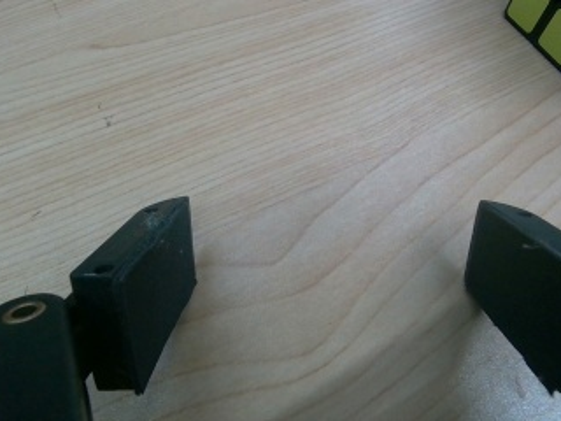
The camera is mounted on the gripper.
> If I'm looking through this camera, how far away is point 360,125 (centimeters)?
12.6 cm
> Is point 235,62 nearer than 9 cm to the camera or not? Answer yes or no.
No
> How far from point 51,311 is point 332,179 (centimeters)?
7.9 cm
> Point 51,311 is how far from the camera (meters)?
0.062 m
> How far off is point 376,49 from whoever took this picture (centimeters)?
14.2 cm
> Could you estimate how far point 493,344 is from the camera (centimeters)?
9.2 cm
